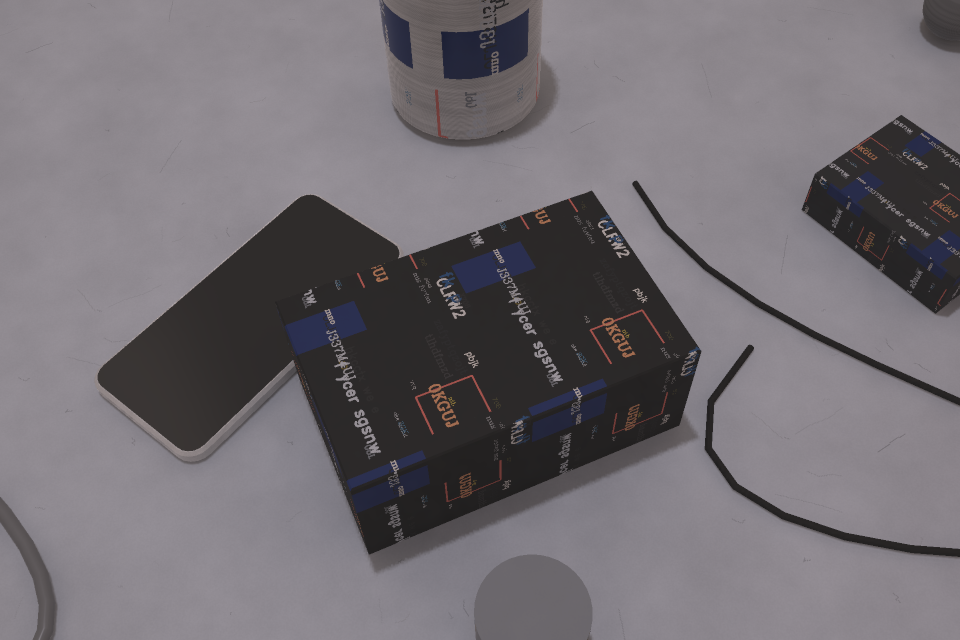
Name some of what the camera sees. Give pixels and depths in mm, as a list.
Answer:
- box (487, 366): 411 mm

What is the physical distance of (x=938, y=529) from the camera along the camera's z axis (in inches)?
17.14

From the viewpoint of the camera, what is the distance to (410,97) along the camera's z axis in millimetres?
556

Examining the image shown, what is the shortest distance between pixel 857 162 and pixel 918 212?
41 mm

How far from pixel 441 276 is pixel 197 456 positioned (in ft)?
0.458

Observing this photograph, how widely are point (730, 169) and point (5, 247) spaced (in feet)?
1.303

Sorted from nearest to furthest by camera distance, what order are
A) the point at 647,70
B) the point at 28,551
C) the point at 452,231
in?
1. the point at 28,551
2. the point at 452,231
3. the point at 647,70

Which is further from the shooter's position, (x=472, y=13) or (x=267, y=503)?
(x=472, y=13)

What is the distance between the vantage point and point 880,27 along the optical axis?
625mm

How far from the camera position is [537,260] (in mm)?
442

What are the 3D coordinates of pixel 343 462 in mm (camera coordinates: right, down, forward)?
(-53, 55, 387)

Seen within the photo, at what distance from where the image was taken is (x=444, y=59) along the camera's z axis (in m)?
0.521

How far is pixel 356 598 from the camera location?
0.423 metres

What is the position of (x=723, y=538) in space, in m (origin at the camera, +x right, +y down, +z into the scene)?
(0.106, 0.095, 0.435)

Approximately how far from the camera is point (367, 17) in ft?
2.098

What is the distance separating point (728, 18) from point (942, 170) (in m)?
0.182

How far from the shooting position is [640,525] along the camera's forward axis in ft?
1.440

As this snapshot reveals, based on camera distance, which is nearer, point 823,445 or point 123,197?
point 823,445
